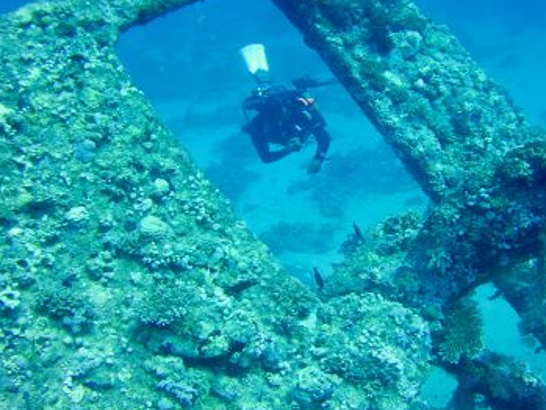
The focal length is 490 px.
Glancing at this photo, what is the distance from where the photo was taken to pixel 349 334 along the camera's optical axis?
14.7 ft

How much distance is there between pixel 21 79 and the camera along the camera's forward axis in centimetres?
484

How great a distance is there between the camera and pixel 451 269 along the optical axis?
4.73 meters

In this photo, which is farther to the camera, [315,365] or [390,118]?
[390,118]

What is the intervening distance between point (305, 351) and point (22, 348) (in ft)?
7.29

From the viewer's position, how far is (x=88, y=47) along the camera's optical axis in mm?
5373

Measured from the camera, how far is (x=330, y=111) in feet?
82.2

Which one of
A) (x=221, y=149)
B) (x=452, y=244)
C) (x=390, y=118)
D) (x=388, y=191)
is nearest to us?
(x=452, y=244)

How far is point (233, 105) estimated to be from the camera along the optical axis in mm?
28061

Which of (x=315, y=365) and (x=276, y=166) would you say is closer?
(x=315, y=365)

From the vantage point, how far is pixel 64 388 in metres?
3.65

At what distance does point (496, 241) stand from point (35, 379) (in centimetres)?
397

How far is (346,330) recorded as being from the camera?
4.52 metres

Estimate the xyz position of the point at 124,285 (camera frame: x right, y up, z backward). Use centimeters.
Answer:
(-126, -69, -430)

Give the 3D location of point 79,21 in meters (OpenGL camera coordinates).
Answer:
(-2.09, 2.00, -5.49)

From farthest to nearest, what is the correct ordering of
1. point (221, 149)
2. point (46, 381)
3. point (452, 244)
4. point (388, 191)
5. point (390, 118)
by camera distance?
1. point (221, 149)
2. point (388, 191)
3. point (390, 118)
4. point (452, 244)
5. point (46, 381)

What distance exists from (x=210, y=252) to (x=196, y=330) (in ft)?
2.64

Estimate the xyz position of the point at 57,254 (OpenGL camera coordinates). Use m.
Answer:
(-1.79, -0.41, -4.24)

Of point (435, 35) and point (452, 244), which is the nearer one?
point (452, 244)

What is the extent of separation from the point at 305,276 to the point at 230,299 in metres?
10.2

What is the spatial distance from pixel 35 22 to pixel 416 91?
4971 mm

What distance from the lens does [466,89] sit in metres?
7.30

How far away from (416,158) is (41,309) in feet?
16.0
